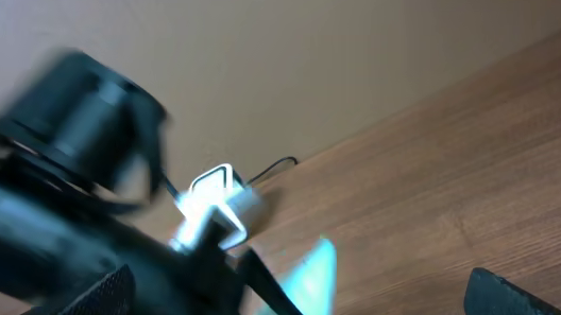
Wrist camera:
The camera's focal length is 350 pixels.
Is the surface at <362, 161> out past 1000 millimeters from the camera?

No

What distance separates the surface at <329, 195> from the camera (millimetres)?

491

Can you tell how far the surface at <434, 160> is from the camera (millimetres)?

419

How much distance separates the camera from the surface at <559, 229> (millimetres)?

257

